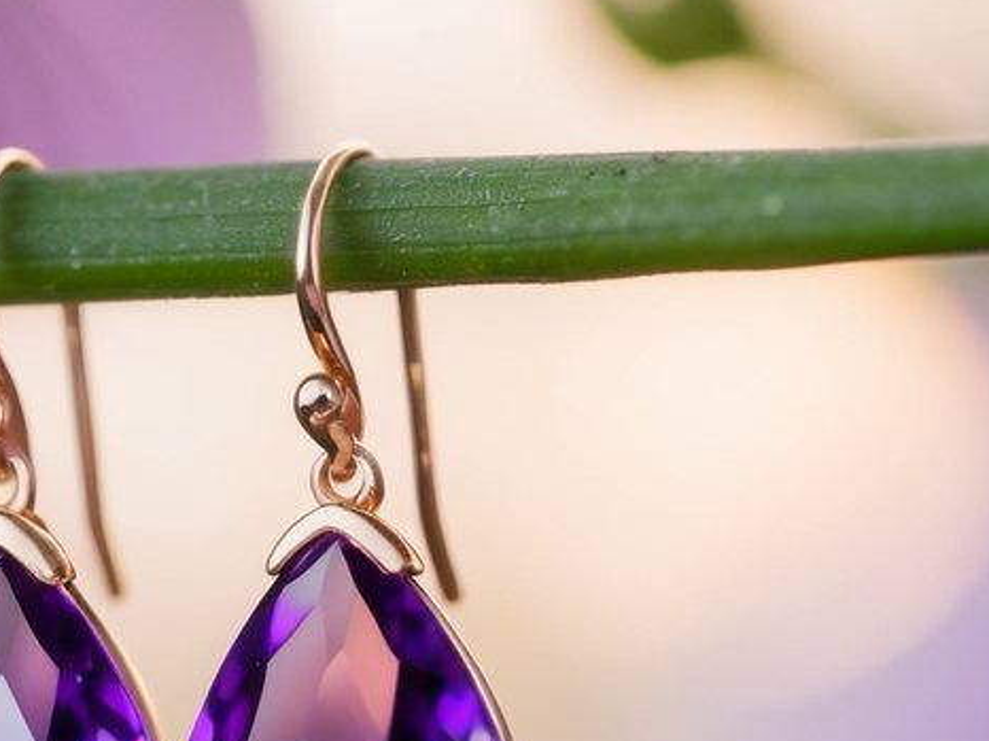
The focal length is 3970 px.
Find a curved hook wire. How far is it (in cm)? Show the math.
Pixel: (340, 385)
Edge pixels: (315, 173), (448, 601)
Span in the image = √((448 - 315)² + (601 - 173)²) = 448 px
Actual span ≈ 1.6 cm
Depth = focal length × actual span / span in the image = 3970 × 1.6 / 448 = 14.2 cm
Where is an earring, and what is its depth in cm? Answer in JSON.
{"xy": [1, 727], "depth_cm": 13.9}
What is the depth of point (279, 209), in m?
0.123
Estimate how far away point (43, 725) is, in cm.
13.9
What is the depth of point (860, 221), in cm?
11.5
